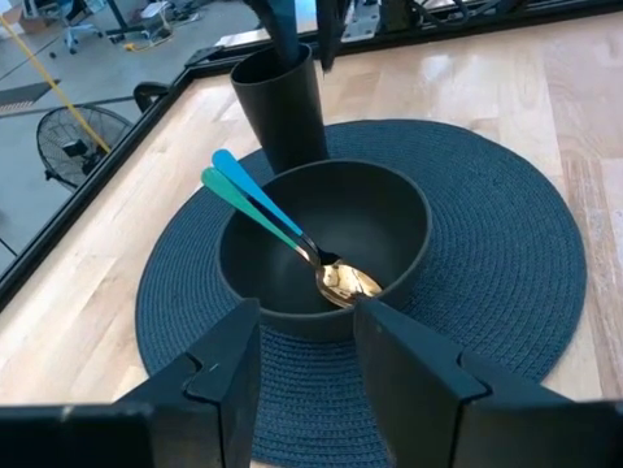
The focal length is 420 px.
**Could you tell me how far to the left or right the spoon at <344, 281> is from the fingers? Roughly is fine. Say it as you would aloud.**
right by five centimetres

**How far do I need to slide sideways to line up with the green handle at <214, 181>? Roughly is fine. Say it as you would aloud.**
left by five centimetres

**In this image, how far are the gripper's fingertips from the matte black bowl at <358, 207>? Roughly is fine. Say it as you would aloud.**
twenty-four centimetres

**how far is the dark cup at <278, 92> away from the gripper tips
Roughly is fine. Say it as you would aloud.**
thirty centimetres

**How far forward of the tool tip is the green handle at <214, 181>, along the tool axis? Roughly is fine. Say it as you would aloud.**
twenty-three centimetres

